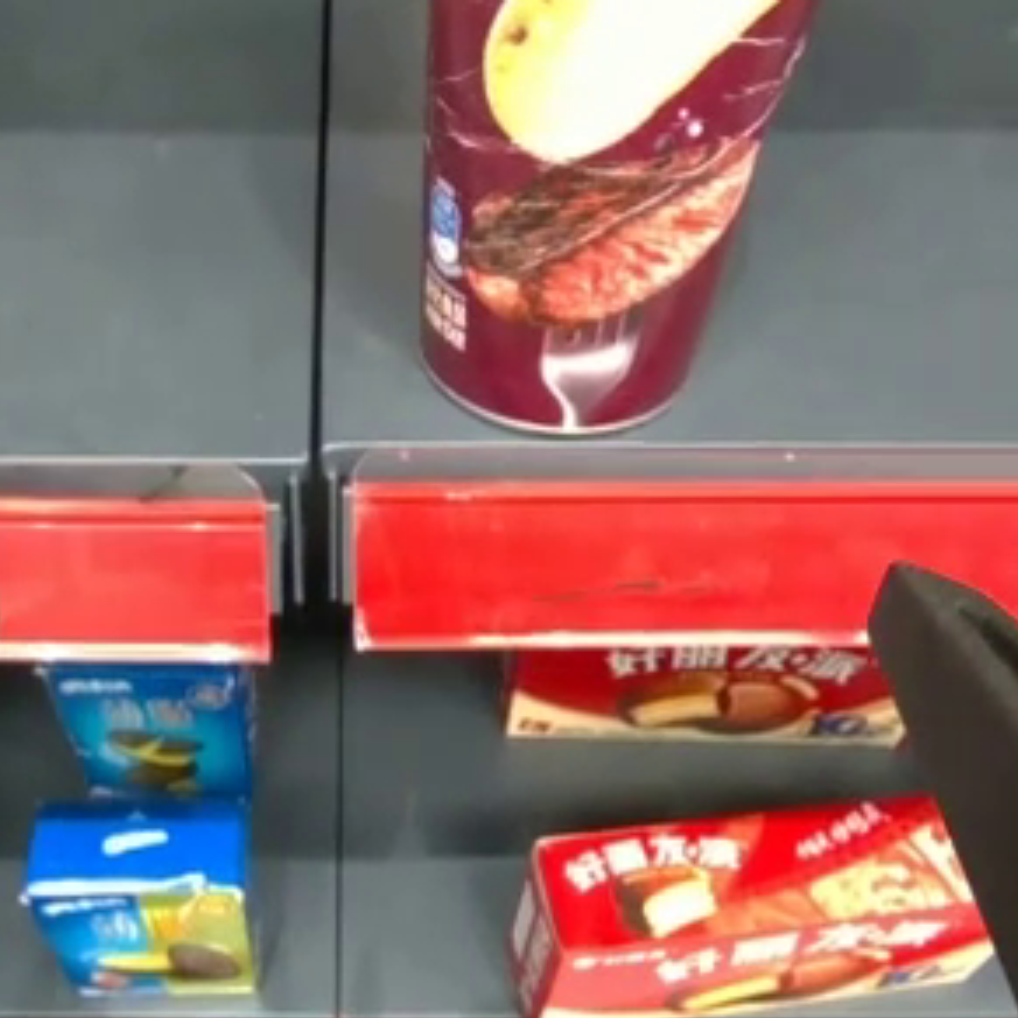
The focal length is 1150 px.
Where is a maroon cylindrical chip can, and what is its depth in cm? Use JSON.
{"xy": [599, 99], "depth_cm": 21.5}
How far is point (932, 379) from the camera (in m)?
0.289
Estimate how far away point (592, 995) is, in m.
0.568
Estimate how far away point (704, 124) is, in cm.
22.0
